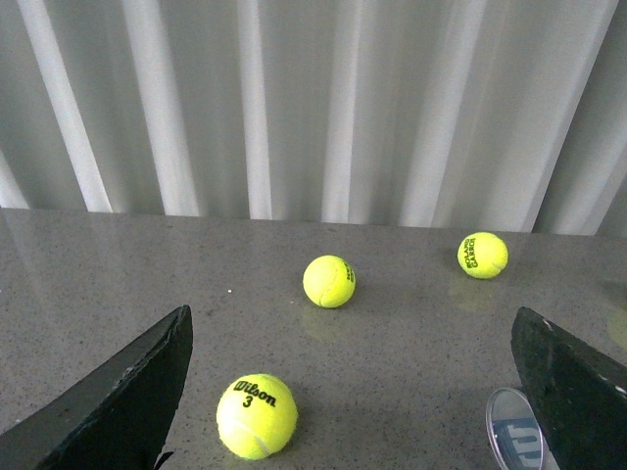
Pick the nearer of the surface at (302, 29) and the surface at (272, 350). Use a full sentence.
Between the surface at (272, 350) and the surface at (302, 29), the nearer to the camera turns out to be the surface at (272, 350).
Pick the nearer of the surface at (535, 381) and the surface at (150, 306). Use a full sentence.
Between the surface at (150, 306) and the surface at (535, 381), the nearer to the camera turns out to be the surface at (535, 381).
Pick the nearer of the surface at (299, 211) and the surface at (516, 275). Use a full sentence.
Between the surface at (516, 275) and the surface at (299, 211), the nearer to the camera turns out to be the surface at (516, 275).
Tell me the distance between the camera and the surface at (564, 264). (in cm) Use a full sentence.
The distance between the camera and the surface at (564, 264) comes out to 64.0 cm.
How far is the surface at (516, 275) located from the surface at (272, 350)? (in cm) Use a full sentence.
The direct distance between the surface at (516, 275) and the surface at (272, 350) works out to 40.1 cm.
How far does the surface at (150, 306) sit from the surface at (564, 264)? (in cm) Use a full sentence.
The surface at (564, 264) and the surface at (150, 306) sit about 64.1 cm from each other.
